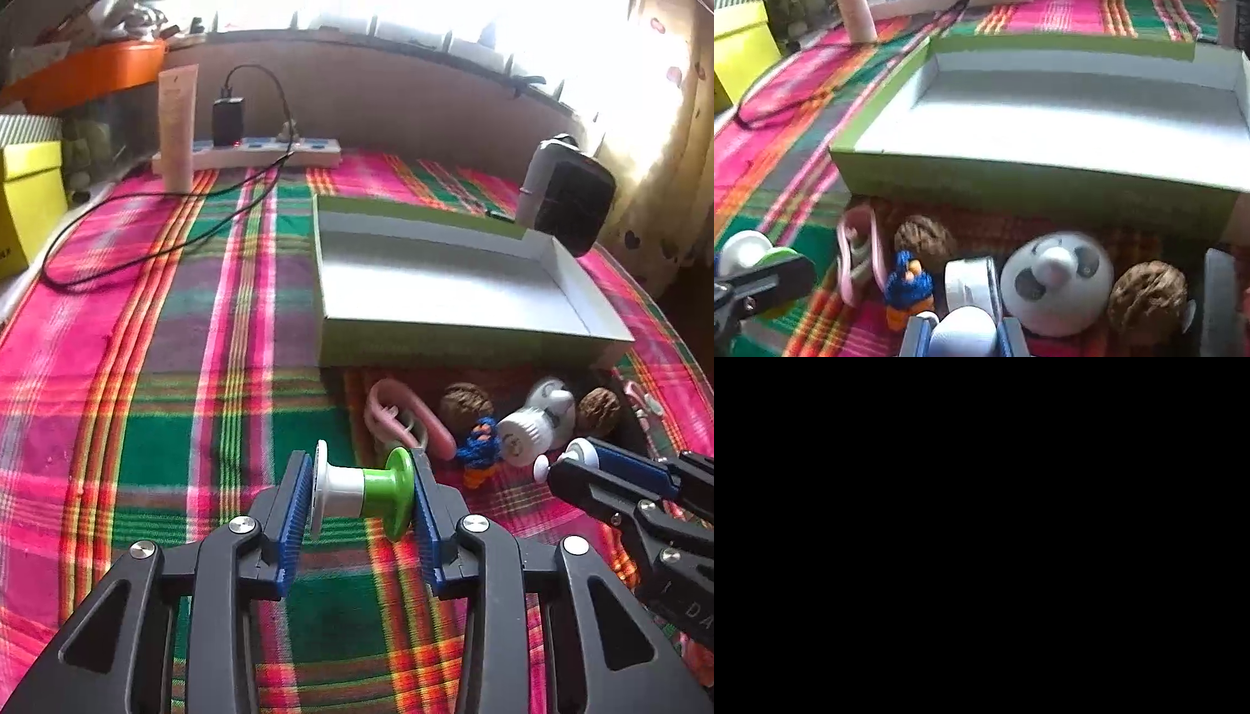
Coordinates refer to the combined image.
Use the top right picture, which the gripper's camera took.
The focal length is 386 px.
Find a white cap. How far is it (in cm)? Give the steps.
Pixel: (971, 279)
Opposite edges: (945, 292), (997, 288)
Size in the image = sqrt((997 - 945)^2 + (292 - 288)^2) = 52 px
Real size ≈ 1.9 cm
Distance = focal length * real size / size in the image = 386 * 1.9 / 52 = 14.1 cm
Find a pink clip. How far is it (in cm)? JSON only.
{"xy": [859, 251], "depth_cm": 17.9}
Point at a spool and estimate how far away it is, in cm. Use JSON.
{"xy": [750, 251], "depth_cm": 15.8}
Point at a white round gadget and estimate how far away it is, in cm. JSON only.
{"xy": [1056, 282], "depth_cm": 13.9}
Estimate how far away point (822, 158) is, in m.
0.26
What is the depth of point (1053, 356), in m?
0.14
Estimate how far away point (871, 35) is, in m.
0.40
